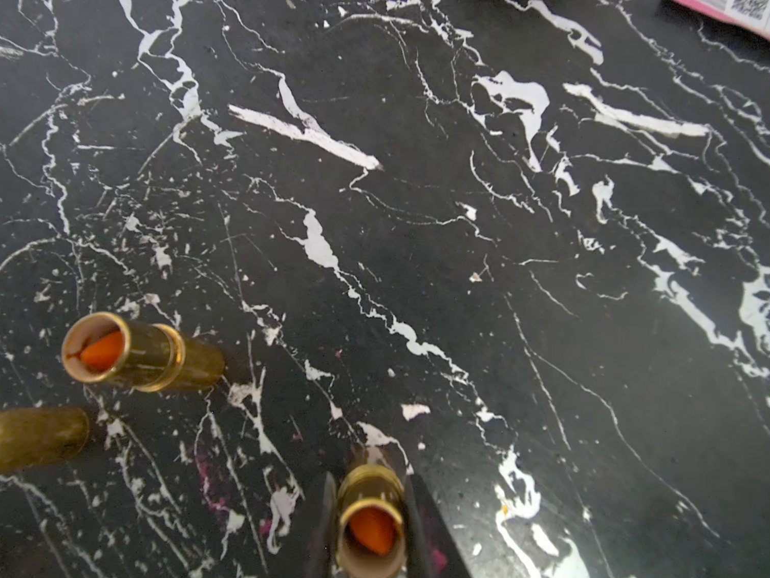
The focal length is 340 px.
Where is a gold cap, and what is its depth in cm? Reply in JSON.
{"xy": [11, 439], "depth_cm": 10.7}
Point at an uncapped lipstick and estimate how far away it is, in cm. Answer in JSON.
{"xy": [371, 523], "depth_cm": 8.2}
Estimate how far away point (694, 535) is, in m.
0.127
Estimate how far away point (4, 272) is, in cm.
14.7
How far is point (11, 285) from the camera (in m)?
0.146
